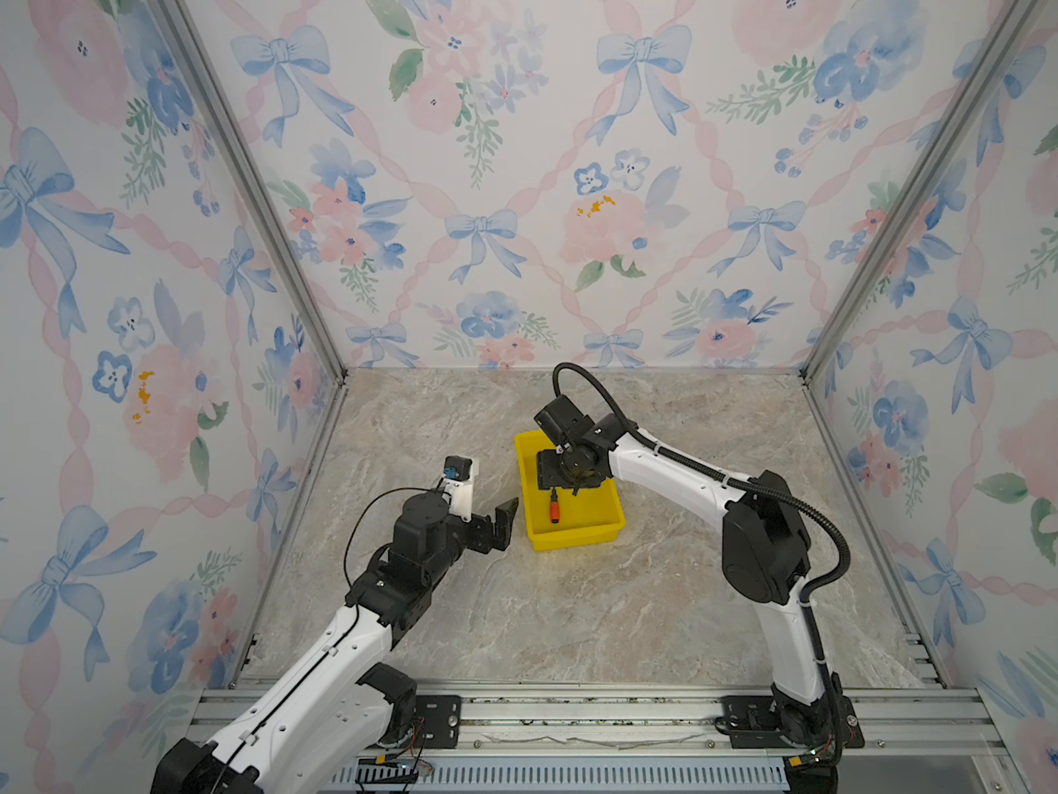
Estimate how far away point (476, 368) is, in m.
1.243
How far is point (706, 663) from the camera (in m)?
0.813
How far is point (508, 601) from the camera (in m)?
0.875
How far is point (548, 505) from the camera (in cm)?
98.6
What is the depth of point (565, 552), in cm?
93.4
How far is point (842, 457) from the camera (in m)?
1.124
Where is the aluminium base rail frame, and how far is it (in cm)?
(655, 710), 77.6 cm
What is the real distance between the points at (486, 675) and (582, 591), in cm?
21.2
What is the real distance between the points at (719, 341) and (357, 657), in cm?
102.2
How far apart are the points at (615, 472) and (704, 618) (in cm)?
37.9
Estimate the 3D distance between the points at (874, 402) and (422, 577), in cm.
96.8
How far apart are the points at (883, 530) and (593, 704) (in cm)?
68.8
